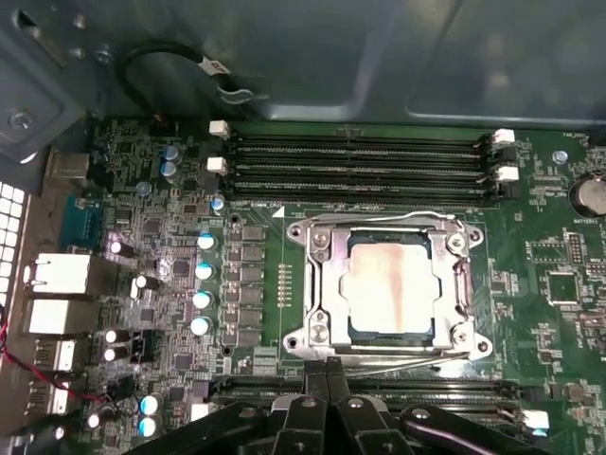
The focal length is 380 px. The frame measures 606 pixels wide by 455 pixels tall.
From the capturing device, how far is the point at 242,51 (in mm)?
161

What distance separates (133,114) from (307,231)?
11.4 cm

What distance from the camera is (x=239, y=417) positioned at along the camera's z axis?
0.10 meters

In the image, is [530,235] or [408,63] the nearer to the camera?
[408,63]

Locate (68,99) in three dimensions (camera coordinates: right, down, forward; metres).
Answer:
(-0.091, -0.052, 0.145)

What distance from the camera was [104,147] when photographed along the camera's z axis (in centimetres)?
20.1

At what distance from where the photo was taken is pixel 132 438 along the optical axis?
17.4 cm

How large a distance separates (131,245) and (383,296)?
13.0 centimetres

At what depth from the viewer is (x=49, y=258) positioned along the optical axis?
16.1cm

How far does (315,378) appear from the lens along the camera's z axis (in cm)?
13.9

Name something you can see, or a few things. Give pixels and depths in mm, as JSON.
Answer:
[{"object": "cpu cover", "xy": [325, 259], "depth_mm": 189}]

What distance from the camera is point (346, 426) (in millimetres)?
97

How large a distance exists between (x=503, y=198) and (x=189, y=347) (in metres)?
0.17

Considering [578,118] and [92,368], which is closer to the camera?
[92,368]

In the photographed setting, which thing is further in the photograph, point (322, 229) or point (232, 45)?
point (322, 229)

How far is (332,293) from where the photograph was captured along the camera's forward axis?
18.4cm

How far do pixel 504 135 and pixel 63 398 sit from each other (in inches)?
9.54

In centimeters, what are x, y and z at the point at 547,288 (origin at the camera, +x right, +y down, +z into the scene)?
(12.8, 3.0, 19.3)
